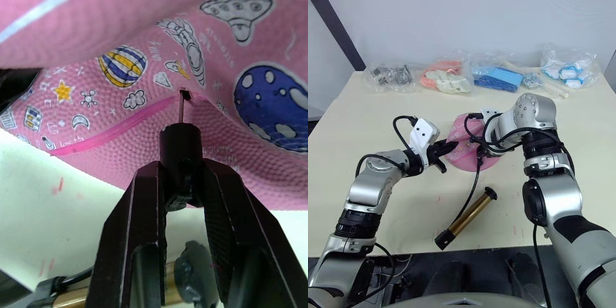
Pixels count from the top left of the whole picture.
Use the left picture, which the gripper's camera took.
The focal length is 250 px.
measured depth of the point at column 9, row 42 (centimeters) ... 6
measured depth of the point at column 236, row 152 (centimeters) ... 11
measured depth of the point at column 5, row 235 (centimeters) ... 29
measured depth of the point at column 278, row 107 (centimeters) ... 6
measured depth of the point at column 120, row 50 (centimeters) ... 10
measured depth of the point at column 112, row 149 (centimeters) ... 13
